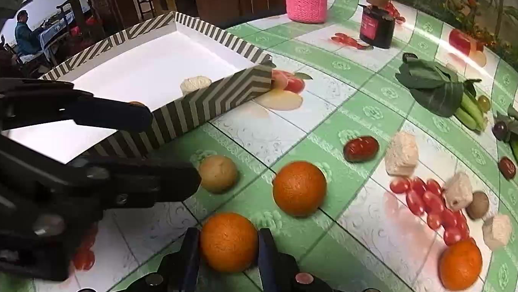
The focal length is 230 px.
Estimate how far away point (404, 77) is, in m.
0.207
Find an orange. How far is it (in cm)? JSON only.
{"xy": [228, 238], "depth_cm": 10.8}
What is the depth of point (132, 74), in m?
0.258
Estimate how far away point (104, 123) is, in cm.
13.4
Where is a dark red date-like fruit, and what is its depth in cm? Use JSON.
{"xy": [361, 148], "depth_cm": 14.3}
